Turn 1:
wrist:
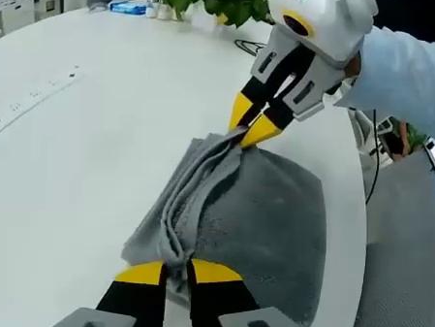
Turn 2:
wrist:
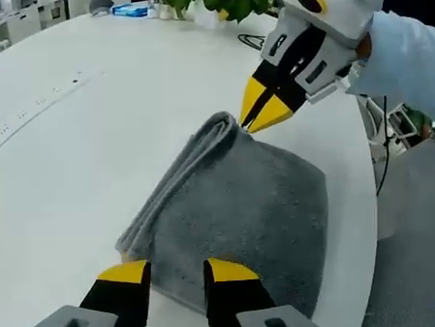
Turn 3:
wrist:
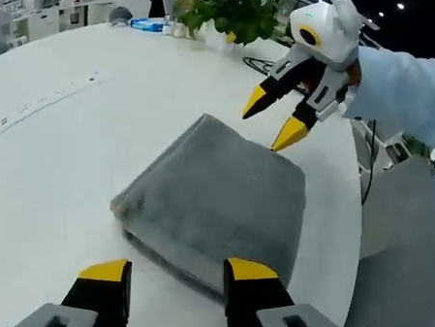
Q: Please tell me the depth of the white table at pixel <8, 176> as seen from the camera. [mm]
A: 156
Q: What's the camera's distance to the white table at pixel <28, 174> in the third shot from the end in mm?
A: 152
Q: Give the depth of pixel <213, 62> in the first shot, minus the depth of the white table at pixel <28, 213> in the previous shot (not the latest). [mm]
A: 303
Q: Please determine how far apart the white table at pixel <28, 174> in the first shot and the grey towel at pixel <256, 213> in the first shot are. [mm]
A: 239
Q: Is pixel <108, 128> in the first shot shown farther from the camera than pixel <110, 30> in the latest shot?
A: nope
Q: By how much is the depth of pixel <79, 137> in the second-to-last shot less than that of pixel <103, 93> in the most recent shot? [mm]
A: 100
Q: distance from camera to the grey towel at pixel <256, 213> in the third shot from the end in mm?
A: 174
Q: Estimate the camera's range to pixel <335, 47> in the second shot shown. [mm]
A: 136
